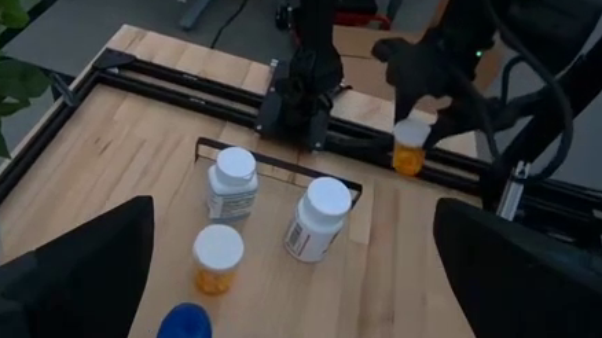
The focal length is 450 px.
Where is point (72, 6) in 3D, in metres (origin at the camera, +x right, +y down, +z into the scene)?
(-1.292, -0.919, 2.352)

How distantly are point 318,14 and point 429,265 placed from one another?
412mm

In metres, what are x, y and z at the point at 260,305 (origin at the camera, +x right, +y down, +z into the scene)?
(-0.041, 0.134, 0.445)

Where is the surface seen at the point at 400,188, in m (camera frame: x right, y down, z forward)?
(0.170, 0.033, 0.790)

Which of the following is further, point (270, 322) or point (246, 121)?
point (246, 121)

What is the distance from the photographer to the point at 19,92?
0.263 meters

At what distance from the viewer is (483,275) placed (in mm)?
94

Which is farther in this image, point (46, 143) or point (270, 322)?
point (46, 143)

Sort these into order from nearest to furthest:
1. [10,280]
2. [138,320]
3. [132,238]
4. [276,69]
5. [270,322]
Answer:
[10,280] < [132,238] < [138,320] < [270,322] < [276,69]

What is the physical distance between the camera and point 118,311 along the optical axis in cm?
8.4

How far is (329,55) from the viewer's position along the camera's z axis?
67.0 centimetres

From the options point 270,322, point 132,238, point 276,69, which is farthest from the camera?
point 276,69

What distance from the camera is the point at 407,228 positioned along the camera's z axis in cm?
74.0

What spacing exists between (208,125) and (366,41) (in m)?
1.363

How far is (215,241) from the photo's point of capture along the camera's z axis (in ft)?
1.329

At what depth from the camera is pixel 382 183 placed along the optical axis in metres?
0.790

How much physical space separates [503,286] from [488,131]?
43.3cm

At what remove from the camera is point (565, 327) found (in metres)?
0.074

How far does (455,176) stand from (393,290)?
26.7cm

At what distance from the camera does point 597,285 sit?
0.230 feet

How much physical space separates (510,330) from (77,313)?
7.6 cm

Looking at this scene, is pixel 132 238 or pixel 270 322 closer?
pixel 132 238

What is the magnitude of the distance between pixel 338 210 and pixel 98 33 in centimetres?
228.4
